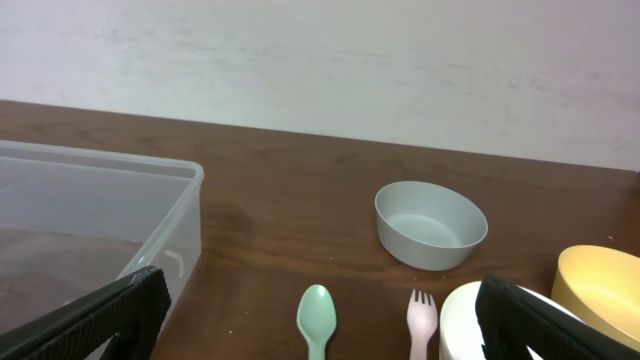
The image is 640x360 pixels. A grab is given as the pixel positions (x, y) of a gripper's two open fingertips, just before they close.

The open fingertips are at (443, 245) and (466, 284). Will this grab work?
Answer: Yes

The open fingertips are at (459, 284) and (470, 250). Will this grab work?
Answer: No

